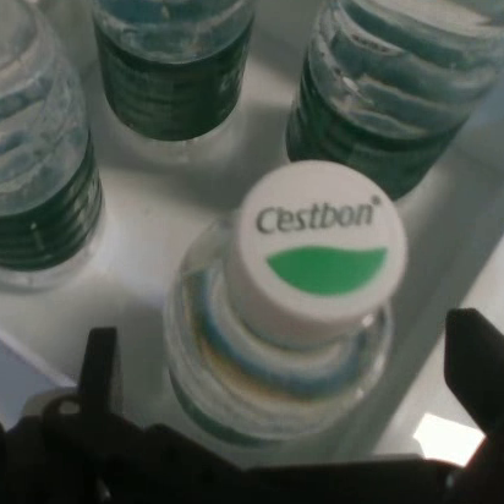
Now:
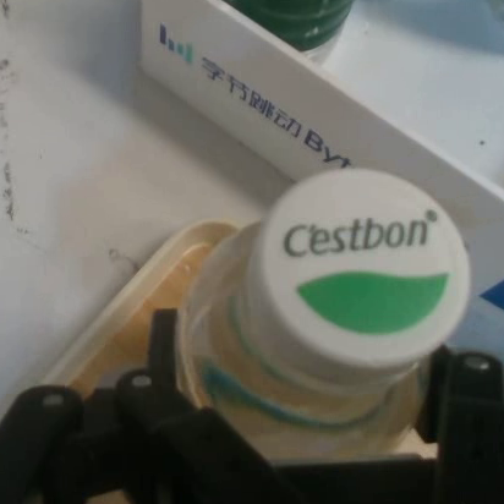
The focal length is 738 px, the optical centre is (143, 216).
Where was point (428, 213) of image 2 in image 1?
moved
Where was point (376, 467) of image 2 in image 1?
on the gripper
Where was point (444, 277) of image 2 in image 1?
moved
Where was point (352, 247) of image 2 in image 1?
moved
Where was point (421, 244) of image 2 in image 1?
moved
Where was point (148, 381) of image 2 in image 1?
on the gripper
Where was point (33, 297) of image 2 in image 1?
out of view
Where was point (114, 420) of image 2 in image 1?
on the gripper
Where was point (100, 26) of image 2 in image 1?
out of view
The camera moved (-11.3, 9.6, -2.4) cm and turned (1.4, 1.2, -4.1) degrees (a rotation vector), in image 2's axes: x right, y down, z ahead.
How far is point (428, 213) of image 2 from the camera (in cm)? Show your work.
Same point in image 1: it moved, so can't triangulate
Depth: about 12.3 cm
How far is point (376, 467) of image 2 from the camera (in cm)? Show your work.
Same point in image 1: it moves with the camera, so can't triangulate
Depth: about 11.2 cm
